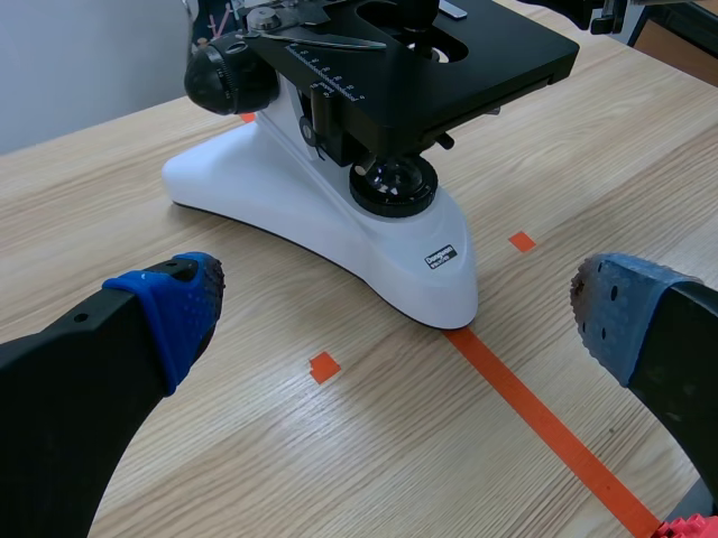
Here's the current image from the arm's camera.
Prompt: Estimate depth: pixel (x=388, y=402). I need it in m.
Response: Approximately 0.304 m.

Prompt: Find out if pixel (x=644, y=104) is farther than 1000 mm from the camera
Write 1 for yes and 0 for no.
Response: 0

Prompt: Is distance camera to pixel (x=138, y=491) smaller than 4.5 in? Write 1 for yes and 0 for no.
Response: 0

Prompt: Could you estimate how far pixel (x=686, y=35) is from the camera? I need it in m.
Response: It's roughly 0.795 m from the lens.

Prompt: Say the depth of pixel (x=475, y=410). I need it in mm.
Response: 302 mm or so.

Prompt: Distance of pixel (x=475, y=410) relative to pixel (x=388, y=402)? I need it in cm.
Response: Roughly 5.9 cm in a straight line.

